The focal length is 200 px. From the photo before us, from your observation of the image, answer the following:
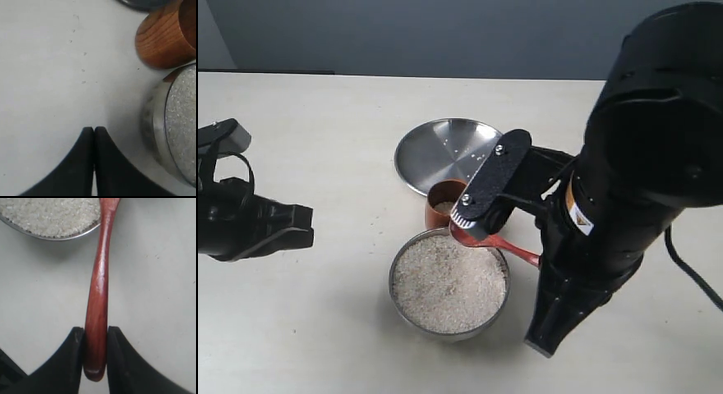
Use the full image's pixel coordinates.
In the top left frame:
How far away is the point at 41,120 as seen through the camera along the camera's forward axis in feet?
0.682

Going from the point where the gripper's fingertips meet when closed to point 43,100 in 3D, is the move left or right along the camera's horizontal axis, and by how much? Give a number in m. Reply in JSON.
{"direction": "left", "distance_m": 0.055}

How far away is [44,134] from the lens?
0.208 meters

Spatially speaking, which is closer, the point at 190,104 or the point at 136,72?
the point at 190,104

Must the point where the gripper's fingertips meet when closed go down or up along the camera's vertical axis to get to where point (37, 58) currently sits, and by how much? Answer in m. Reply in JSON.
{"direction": "up", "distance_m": 0.069}

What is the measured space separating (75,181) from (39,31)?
0.188 metres

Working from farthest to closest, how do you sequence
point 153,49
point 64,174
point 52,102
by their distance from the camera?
1. point 153,49
2. point 52,102
3. point 64,174

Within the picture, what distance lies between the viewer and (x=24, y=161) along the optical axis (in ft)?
0.645

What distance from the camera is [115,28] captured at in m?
0.265

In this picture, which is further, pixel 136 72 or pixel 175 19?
pixel 136 72

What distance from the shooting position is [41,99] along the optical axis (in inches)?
8.26

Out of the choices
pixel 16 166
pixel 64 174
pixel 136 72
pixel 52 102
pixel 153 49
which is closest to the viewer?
pixel 64 174

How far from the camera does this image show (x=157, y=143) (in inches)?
8.15

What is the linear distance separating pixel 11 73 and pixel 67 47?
0.068 m

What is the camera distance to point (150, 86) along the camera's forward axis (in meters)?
0.282

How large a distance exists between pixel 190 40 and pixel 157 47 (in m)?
0.065

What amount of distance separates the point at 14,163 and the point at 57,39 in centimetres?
13.6

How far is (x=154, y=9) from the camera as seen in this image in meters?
0.290

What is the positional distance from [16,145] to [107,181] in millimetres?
152

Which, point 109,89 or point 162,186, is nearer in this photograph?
point 109,89

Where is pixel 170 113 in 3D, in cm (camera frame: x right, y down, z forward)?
(7.5, 1.6, 21.1)

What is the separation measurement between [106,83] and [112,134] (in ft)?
0.204

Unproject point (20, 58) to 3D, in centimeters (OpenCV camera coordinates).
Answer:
(-8.0, -4.1, 20.4)

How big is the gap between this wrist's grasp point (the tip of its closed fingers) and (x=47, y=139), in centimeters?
10.3

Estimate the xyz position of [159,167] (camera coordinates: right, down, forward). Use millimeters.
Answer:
(80, 91, 274)

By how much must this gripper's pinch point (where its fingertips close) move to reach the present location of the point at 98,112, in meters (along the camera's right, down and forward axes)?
(0.003, -0.009, 0.119)

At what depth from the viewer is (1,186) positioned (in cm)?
18.6
